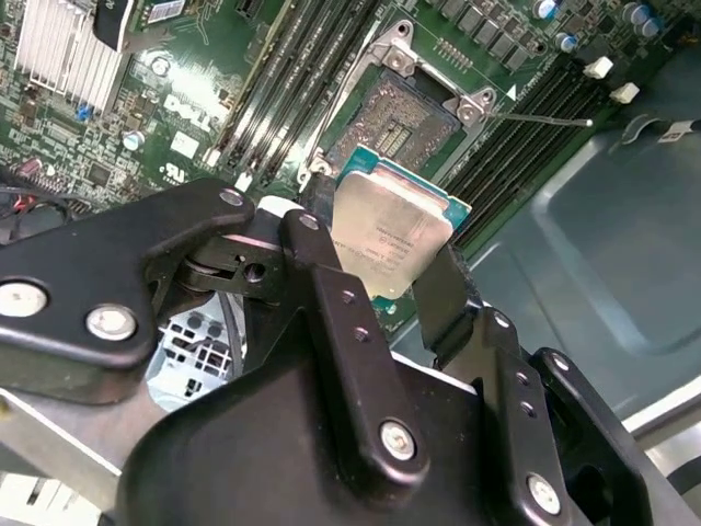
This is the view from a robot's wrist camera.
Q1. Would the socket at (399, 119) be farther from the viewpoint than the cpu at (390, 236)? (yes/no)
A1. Yes

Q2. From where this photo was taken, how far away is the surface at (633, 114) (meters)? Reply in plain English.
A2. The surface at (633, 114) lies at roughly 0.22 meters from the camera.

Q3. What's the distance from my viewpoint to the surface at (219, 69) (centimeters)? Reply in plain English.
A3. The estimated depth of the surface at (219, 69) from the camera is 22 centimeters.

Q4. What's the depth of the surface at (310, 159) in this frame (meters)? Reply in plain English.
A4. The range from the camera to the surface at (310, 159) is 0.24 meters.

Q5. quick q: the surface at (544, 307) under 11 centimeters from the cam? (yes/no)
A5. No

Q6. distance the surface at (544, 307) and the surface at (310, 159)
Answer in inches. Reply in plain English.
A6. The surface at (310, 159) lies at a distance from the surface at (544, 307) of about 6 inches.

